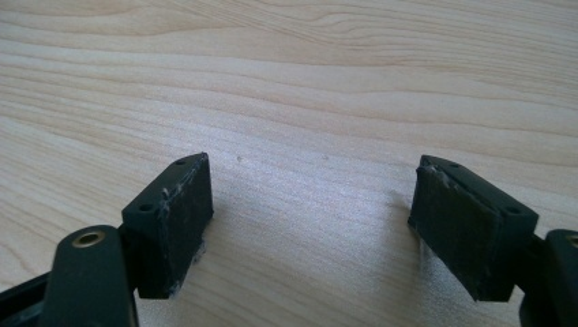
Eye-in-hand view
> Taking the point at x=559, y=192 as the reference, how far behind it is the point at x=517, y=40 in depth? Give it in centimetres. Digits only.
3.7
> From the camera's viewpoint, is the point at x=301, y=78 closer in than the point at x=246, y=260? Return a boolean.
false
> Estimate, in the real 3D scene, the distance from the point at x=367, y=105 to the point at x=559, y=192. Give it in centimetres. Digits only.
7.7
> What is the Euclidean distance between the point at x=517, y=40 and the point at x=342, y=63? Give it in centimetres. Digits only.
9.0
